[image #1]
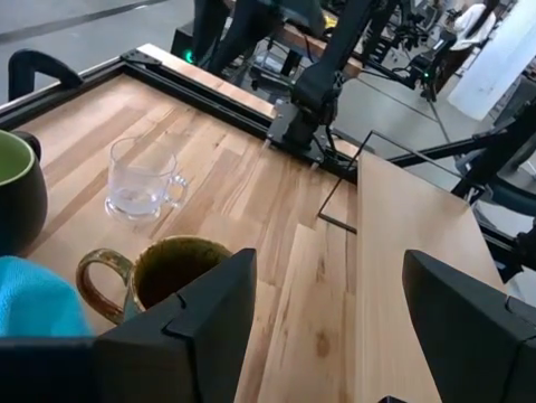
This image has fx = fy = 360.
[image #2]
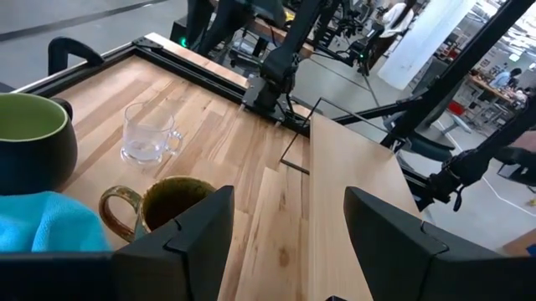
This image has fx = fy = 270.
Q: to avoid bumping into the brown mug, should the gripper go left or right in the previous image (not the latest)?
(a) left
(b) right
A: b
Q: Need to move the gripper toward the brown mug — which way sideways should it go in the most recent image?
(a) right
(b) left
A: b
